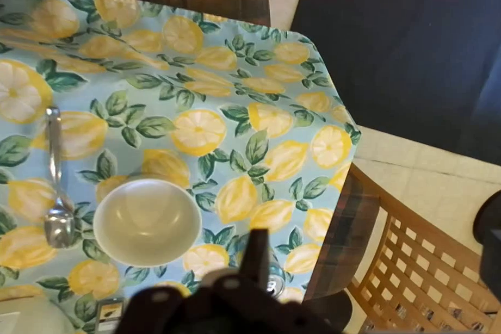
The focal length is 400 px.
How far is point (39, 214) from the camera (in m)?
0.575
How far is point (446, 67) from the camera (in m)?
1.608
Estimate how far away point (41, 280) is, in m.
0.617
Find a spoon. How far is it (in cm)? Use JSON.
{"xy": [59, 224], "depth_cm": 57.3}
